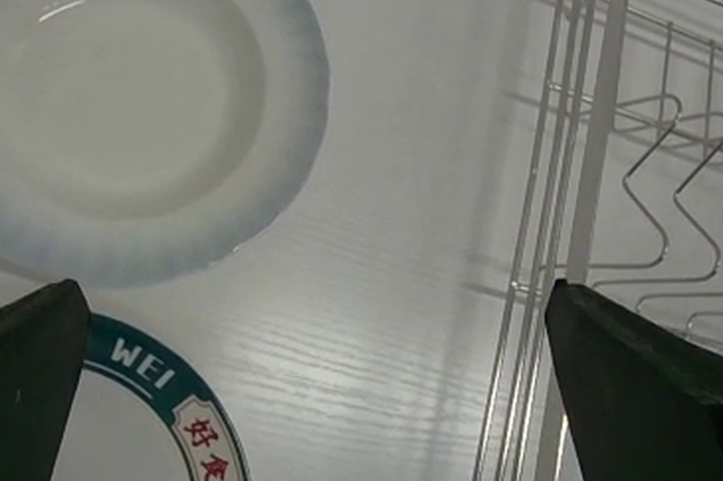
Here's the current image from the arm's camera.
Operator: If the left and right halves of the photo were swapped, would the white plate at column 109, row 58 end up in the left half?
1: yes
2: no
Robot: 2
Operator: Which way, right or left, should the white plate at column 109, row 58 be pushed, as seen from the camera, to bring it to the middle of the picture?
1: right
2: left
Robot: 1
